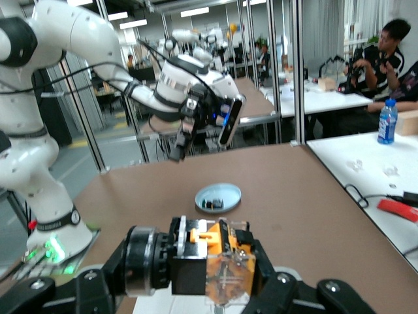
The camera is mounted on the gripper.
What is the Euclidean distance between the switch located at <222, 264> and point <361, 145>? Answer: approximately 1.368 metres
What is the Euclidean distance between point <38, 49> and point <297, 91>? Answer: approximately 1.108 metres
What is the Euclidean distance between point <260, 118> and point <297, 17>? Answer: approximately 0.945 metres
What is the Euclidean distance between point <166, 207> and point <186, 108>? Answer: approximately 0.582 metres
Between point <166, 207> and the switch located at <222, 264>, what's closest to the camera? Answer: the switch located at <222, 264>
So which is further, point <260, 118> or point <297, 17>? Answer: point <260, 118>
If I'm looking through this camera, how far away is point <186, 108>? Answer: approximately 0.555 metres
From the camera, how far is point <297, 91>? Answer: approximately 1.293 metres
